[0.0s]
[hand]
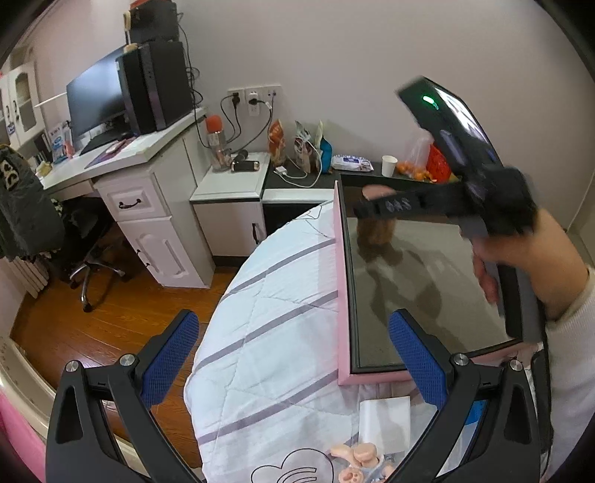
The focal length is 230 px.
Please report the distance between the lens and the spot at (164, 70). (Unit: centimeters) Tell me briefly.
Estimated at 56.0 cm.
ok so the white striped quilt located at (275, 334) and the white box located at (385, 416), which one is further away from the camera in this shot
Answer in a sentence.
I think the white striped quilt.
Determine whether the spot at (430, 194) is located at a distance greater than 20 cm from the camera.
no
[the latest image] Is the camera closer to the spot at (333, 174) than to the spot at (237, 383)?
no
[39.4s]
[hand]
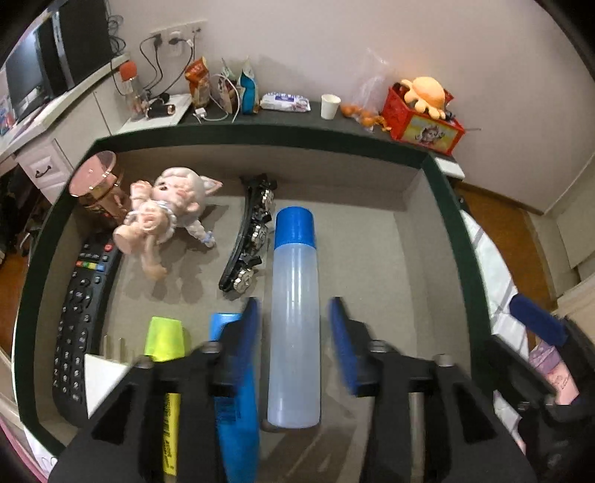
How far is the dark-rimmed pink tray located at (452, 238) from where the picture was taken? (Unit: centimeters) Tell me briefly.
12.2 cm or so.
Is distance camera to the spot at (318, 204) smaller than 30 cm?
yes
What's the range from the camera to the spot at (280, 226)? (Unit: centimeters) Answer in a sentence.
That's 13.8 cm.
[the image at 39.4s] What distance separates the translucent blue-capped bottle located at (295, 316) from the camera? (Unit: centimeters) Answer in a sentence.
It's 11.1 cm away.
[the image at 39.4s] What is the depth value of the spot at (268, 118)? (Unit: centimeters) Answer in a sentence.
It's about 74.1 cm away.
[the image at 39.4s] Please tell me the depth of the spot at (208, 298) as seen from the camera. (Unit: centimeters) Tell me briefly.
Roughly 13.2 cm from the viewpoint.
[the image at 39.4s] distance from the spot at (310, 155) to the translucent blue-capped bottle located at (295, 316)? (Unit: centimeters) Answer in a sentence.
It comes to 10.8 cm.
